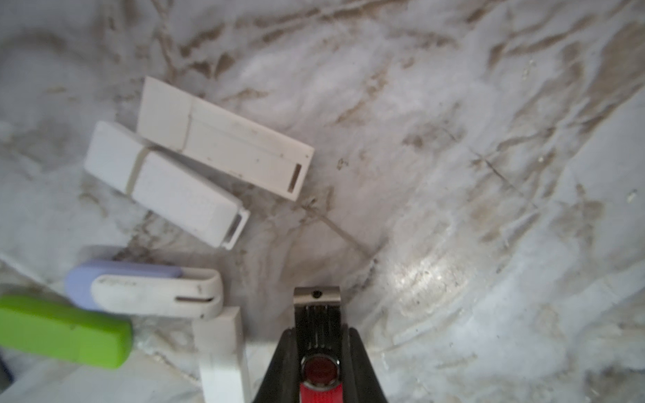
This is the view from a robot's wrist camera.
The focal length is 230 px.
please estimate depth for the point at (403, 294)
9.0cm
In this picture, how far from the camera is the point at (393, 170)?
7.9cm
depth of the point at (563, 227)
8.3cm
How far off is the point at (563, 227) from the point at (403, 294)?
6.0cm
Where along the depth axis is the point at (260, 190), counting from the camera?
8.2cm
